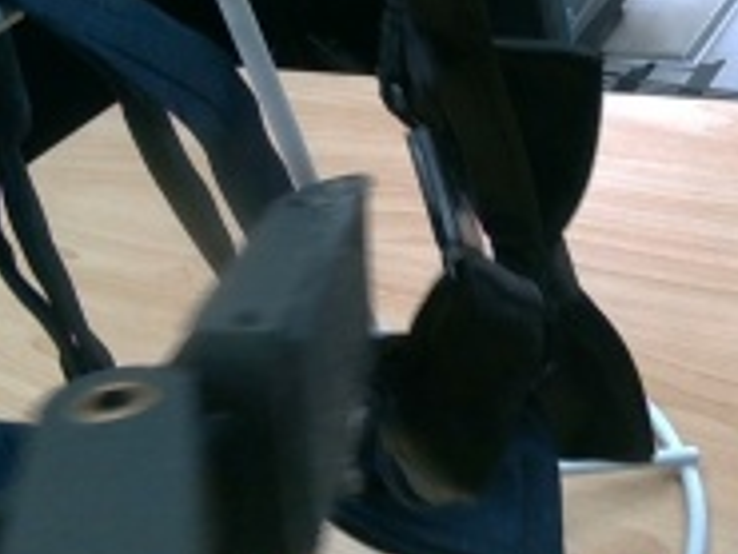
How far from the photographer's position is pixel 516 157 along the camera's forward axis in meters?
0.15

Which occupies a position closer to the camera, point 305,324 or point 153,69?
point 305,324

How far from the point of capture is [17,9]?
11.2cm

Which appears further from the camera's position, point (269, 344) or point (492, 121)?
point (492, 121)

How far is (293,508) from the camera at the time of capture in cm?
7.8

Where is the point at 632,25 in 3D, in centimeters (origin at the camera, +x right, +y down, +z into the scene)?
(58.9, -56.4, 184.7)

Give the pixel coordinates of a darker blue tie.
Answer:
[149,37]

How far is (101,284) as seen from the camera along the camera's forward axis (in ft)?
1.49

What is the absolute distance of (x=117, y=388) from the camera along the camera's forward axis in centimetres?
7.2

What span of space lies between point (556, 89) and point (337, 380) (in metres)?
0.09

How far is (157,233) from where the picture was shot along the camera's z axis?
476mm

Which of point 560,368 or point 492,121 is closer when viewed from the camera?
point 492,121

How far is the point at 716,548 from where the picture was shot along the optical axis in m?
0.24

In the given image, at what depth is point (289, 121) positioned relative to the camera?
0.19 meters

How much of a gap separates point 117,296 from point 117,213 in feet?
0.27

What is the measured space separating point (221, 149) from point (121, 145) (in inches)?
18.64

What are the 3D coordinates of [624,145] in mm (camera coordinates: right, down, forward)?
(124, -64, 406)

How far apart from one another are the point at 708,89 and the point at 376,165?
51.74 inches
